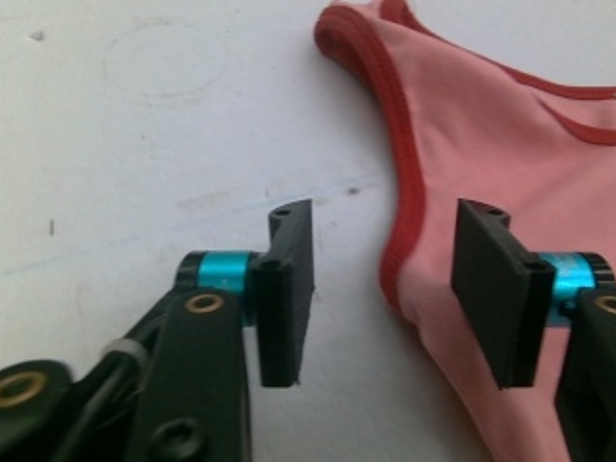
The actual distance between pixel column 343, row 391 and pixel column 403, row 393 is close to 1.6 cm.
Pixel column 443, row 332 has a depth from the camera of 9.8 cm.
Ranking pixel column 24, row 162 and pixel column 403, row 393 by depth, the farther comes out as pixel column 24, row 162.
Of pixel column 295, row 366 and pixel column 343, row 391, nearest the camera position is pixel column 295, row 366.
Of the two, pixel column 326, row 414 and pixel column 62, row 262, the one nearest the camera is pixel column 326, row 414.
